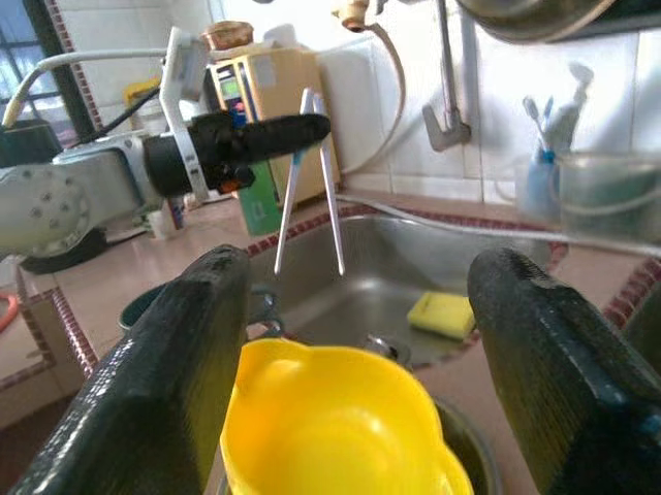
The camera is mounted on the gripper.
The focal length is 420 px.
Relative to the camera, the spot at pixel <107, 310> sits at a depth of 55.4 centimeters.
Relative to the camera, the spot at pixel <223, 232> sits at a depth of 78.0 centimeters.
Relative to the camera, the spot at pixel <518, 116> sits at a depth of 56.8 centimeters.
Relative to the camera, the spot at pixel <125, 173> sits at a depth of 28.0 centimeters.
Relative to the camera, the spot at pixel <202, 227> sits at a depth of 83.9 centimeters.
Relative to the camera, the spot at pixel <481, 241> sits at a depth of 57.3 centimeters.
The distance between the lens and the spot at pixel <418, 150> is 71.6 centimeters.
